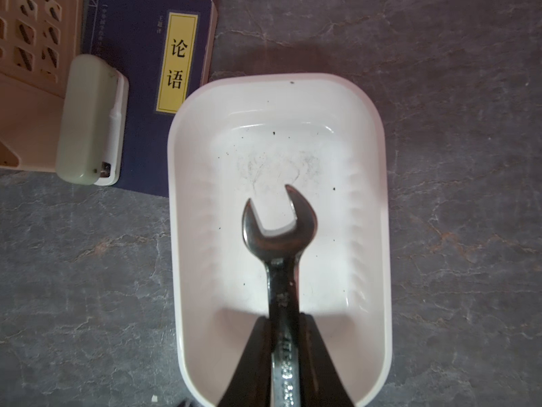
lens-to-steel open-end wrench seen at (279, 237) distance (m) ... 0.091
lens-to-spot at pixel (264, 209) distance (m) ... 0.239
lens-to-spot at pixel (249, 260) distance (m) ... 0.240
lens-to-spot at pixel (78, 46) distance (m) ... 0.248
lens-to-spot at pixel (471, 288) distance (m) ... 0.228
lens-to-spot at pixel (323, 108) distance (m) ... 0.201
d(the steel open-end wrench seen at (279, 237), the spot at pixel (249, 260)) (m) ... 0.157
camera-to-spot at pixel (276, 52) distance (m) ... 0.236
